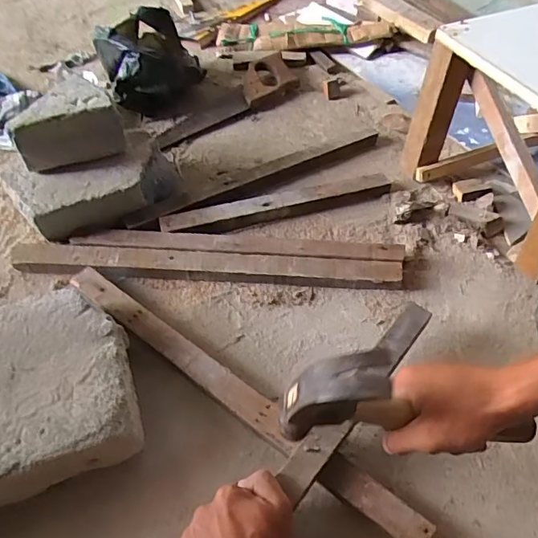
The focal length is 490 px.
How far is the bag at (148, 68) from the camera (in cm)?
84.9
